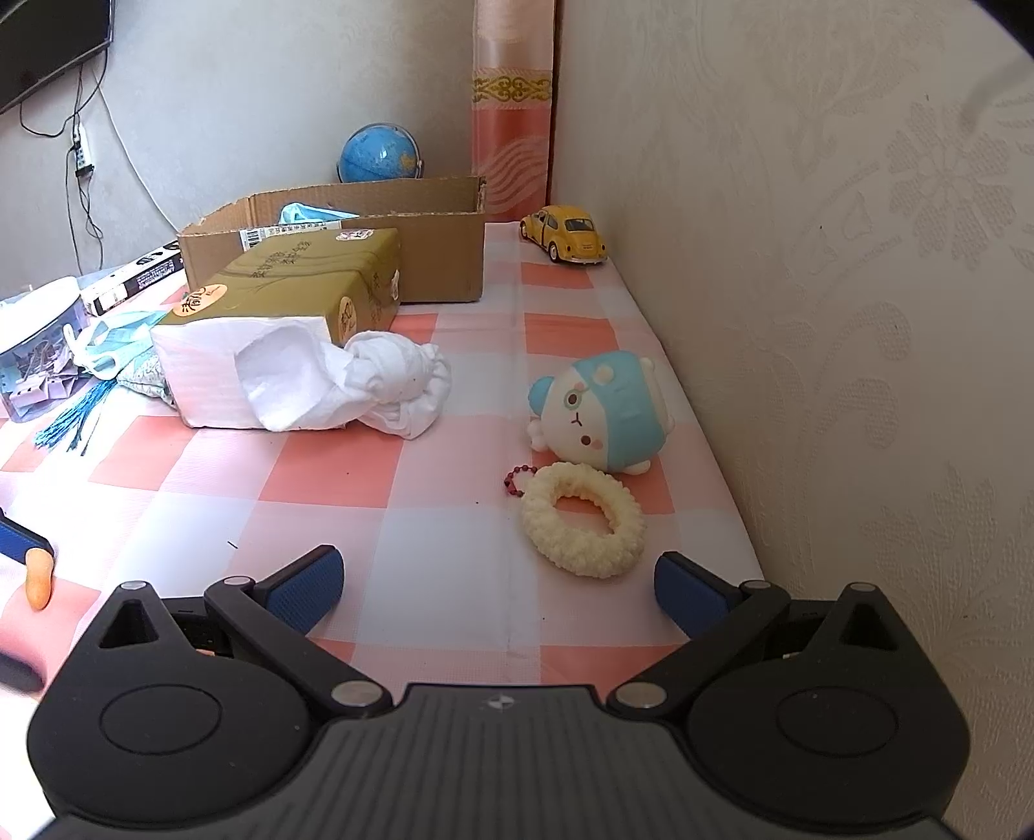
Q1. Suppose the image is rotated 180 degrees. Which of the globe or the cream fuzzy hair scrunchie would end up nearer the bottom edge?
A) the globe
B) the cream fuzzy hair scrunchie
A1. A) the globe

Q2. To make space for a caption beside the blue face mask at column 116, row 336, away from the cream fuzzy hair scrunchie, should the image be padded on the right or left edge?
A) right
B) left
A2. B) left

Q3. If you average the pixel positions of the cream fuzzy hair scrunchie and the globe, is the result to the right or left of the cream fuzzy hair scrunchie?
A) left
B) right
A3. A) left

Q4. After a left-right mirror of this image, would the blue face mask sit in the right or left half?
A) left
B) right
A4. B) right

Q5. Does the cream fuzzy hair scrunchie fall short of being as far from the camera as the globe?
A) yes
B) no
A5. A) yes

